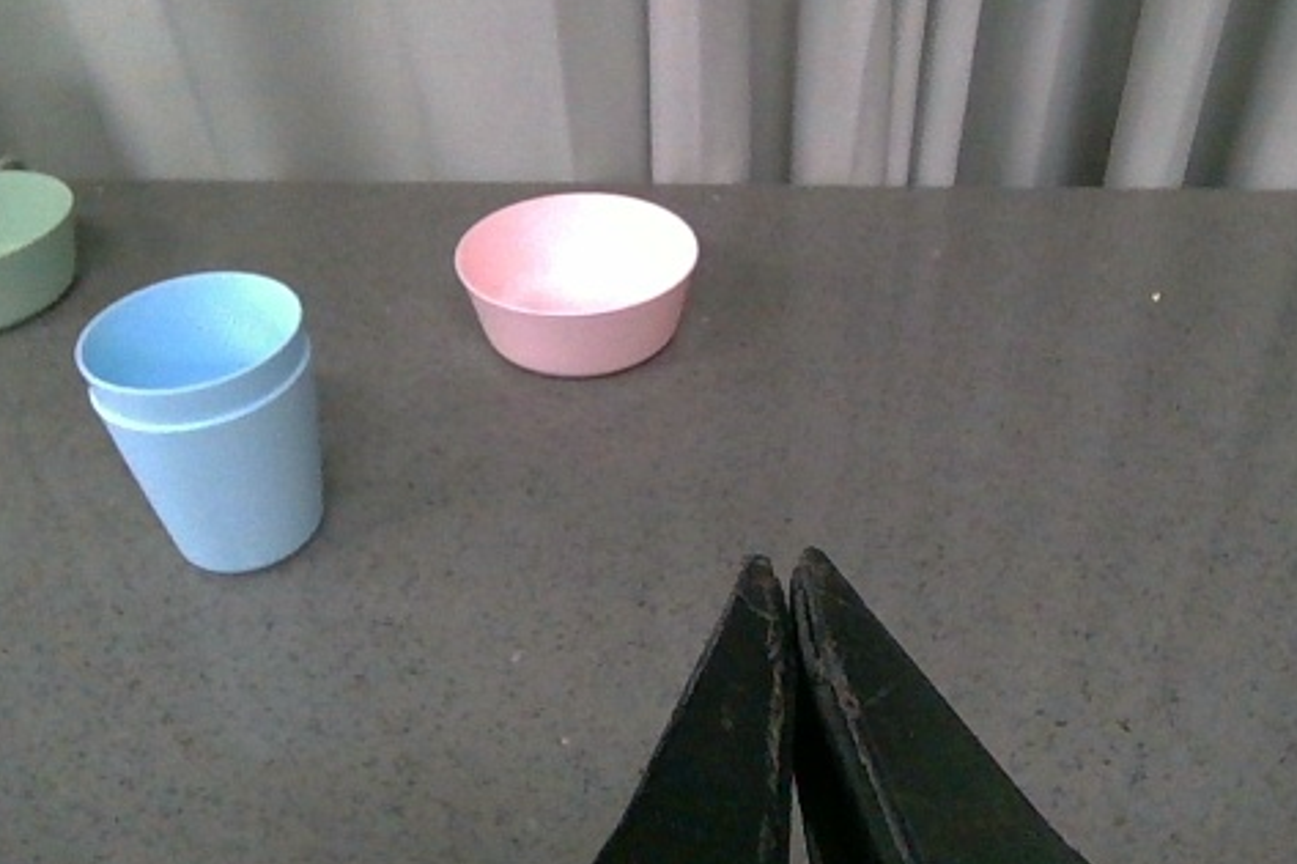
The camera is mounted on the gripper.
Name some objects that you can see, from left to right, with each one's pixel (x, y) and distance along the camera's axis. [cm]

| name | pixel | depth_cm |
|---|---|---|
| light blue cup | [204, 385] | 36.6 |
| pink bowl | [571, 283] | 59.3 |

